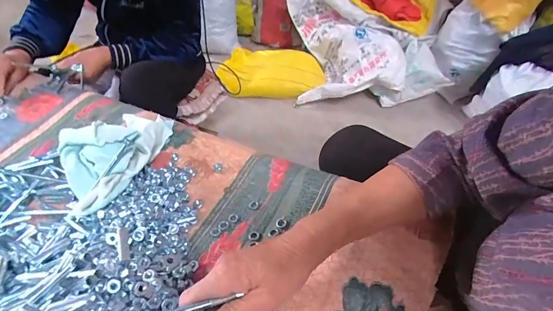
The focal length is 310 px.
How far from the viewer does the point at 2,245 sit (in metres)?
0.39

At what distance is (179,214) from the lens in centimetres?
42.0

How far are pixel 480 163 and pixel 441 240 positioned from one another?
138mm

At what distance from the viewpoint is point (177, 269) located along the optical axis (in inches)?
14.30

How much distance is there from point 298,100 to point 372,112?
0.35 m

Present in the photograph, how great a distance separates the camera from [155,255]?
14.46 inches

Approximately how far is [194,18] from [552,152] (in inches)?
32.59

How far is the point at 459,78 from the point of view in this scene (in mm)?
1498

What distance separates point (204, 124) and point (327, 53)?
2.426ft

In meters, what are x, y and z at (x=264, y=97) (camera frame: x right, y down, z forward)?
(-0.063, -0.295, 1.594)

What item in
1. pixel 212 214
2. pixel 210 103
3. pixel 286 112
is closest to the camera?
pixel 212 214

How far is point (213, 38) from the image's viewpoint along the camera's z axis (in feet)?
5.81

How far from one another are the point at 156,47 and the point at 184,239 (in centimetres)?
61.5

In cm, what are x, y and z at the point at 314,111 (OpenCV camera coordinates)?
(17.8, -20.8, 147.5)

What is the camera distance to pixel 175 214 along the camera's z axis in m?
0.42

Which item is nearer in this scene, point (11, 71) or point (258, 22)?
point (11, 71)

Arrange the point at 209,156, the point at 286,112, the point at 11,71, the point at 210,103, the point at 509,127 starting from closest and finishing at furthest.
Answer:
1. the point at 509,127
2. the point at 209,156
3. the point at 11,71
4. the point at 210,103
5. the point at 286,112

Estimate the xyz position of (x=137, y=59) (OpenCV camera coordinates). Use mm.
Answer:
(-352, -242, 788)

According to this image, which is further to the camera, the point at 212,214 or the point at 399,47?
the point at 399,47

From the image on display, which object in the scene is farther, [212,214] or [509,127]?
[212,214]

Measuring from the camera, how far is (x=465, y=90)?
149.5cm

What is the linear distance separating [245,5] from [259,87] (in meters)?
0.64

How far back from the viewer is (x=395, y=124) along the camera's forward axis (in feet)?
4.70
